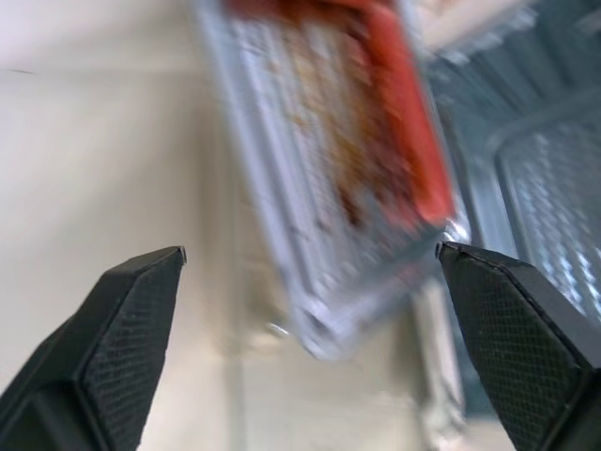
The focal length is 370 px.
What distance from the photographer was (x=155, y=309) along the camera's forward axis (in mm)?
81

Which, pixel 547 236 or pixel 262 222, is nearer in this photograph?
pixel 262 222

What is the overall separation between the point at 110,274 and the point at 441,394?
0.21 metres

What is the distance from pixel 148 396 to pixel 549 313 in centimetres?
7.8

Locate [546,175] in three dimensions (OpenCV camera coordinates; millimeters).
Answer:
(230, -46, 336)

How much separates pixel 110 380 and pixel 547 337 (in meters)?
0.07

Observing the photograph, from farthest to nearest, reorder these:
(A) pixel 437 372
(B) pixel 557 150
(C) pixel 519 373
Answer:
(B) pixel 557 150
(A) pixel 437 372
(C) pixel 519 373

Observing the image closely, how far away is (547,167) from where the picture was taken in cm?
33.5

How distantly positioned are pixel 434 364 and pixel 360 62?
0.580ft

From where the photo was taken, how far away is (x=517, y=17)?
0.24 meters

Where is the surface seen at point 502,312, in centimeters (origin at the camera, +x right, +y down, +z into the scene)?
(4.1, 1.7, 7.3)

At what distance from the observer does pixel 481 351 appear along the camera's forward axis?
0.08 metres

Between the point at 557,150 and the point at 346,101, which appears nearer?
the point at 346,101

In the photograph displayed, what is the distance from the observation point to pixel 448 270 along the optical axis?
99mm

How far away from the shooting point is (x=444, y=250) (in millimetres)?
101

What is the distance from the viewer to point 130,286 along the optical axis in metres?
0.07

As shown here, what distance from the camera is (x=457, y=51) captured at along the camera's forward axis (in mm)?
258

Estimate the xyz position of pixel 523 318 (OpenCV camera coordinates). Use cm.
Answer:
(4.1, 1.7, 6.7)

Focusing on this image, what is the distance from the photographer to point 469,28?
9.69 inches

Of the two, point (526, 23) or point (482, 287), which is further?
point (526, 23)

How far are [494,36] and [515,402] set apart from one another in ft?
0.84

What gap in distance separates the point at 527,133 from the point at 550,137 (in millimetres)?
19

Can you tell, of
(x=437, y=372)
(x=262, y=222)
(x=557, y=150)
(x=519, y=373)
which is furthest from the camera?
(x=557, y=150)
